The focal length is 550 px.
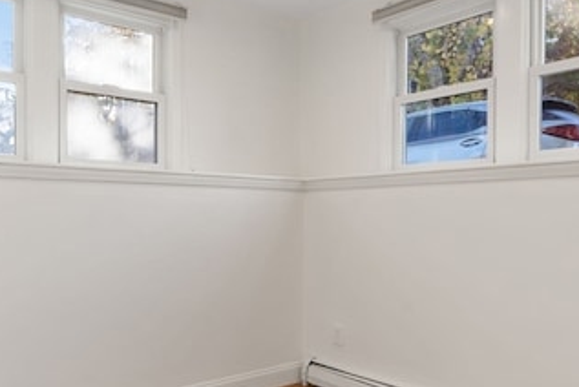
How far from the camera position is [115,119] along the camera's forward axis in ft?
10.2

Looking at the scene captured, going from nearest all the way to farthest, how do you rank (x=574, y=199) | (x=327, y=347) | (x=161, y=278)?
(x=574, y=199) → (x=161, y=278) → (x=327, y=347)

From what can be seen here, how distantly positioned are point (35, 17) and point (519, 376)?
2940mm

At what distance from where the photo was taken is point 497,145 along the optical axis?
293 cm

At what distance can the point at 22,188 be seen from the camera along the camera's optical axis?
2459 millimetres

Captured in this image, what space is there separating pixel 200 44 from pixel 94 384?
2.08 m

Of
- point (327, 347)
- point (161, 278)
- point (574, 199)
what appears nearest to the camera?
point (574, 199)

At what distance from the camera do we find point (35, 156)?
8.96 feet

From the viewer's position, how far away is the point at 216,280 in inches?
125

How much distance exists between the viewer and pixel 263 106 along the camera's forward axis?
12.3 feet

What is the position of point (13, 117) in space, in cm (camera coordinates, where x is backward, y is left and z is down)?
(-271, 140, -38)

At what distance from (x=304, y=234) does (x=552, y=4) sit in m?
1.88

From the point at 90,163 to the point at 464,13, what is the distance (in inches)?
87.8

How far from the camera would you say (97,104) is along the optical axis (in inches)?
119

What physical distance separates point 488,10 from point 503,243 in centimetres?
129

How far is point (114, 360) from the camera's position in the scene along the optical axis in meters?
2.73

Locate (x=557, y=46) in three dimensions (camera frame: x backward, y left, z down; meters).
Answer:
(-2.83, -1.30, -0.71)

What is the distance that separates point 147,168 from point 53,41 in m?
0.81

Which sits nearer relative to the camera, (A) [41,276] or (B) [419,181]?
(A) [41,276]

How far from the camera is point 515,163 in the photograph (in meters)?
2.65

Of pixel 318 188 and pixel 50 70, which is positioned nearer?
pixel 50 70

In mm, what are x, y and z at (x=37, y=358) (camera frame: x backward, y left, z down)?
(-2468, 1195, 783)

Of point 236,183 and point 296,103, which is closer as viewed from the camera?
point 236,183
